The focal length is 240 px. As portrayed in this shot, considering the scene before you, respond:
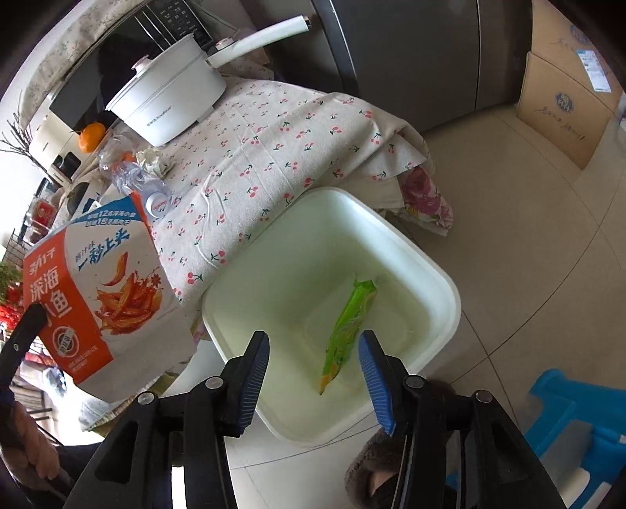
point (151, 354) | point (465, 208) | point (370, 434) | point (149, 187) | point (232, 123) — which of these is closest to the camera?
point (151, 354)

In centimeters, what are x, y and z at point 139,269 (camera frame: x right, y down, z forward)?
(-13.0, -0.4, 14.5)

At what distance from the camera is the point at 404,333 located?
341mm

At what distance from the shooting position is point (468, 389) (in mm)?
354

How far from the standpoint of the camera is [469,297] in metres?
0.40

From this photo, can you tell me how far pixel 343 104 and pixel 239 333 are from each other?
310mm

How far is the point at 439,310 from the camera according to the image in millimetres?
220

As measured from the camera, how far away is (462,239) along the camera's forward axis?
1.450 feet

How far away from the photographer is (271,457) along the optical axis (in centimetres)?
42.3

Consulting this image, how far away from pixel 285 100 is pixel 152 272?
299mm

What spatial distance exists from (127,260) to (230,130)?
27.1cm

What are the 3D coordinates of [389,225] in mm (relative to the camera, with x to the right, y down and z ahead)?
(74, -49, 228)

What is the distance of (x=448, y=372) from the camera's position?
37.7 centimetres

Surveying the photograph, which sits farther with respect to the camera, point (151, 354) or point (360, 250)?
point (360, 250)

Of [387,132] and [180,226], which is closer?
[387,132]

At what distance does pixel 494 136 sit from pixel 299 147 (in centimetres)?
68.0

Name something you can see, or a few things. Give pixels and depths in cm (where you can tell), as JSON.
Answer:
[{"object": "orange snack box", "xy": [98, 290]}, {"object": "white bin", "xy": [442, 274], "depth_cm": 19.6}]

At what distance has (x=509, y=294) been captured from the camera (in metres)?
0.38
